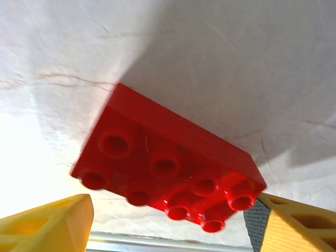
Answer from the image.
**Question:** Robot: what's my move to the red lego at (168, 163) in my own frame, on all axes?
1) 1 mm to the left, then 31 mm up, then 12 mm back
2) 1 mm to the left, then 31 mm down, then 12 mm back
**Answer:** 1)

